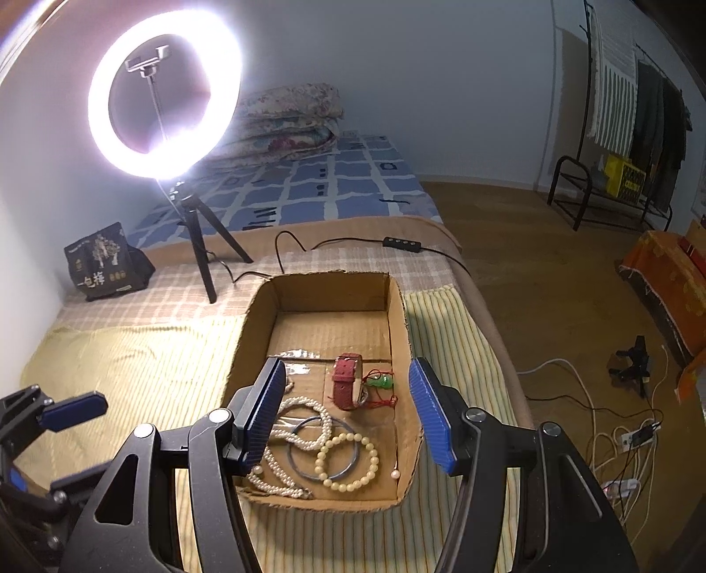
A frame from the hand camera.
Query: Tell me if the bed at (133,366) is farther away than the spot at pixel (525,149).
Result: nope
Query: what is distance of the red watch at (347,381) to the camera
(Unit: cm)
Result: Its depth is about 23.8 cm.
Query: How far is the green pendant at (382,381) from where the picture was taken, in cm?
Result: 28.4 cm or so.
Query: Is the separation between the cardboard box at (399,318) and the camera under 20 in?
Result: yep
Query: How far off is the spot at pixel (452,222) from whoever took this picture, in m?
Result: Roughly 1.199 m.
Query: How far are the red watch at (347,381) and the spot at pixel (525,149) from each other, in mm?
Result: It's about 1922 mm.
